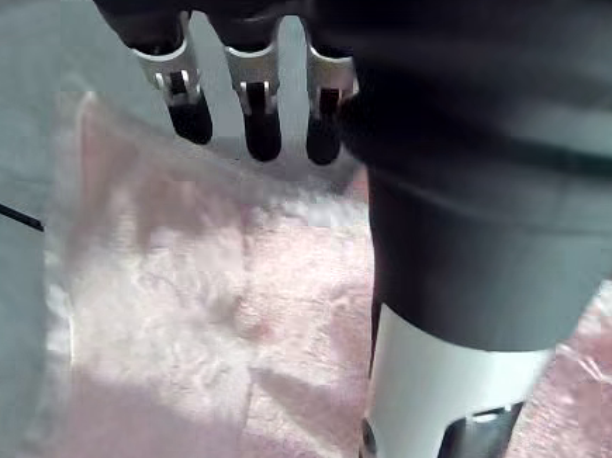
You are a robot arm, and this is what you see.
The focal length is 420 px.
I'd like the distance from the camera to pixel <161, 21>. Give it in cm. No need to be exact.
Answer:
Around 10 centimeters.
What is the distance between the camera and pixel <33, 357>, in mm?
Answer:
Around 226 millimeters.
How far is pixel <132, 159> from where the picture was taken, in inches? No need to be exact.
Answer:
Around 8 inches.
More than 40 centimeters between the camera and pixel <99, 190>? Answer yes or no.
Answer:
No.
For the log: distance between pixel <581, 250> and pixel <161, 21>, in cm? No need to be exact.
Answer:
Around 10 centimeters.
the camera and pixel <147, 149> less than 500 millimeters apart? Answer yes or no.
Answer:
Yes.
